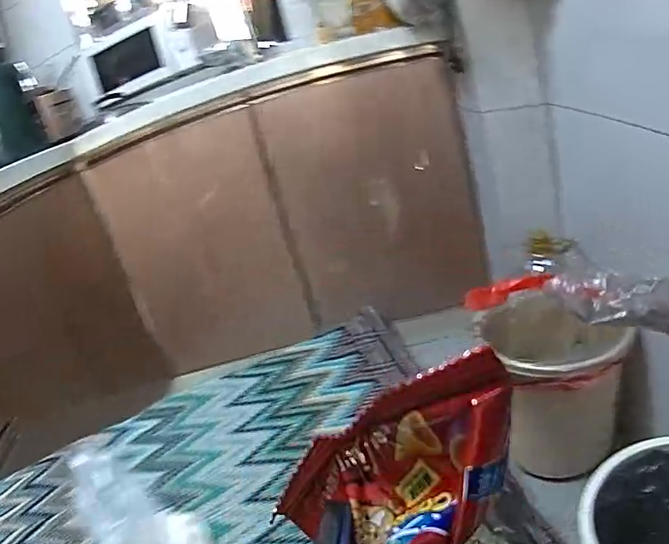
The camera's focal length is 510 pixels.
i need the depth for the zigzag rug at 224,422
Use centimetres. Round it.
About 45 cm

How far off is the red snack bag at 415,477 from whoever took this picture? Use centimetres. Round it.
About 10 cm

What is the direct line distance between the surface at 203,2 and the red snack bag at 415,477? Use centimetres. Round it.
About 176 cm

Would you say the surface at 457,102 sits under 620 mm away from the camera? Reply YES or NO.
NO

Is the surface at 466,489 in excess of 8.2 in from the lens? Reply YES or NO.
NO

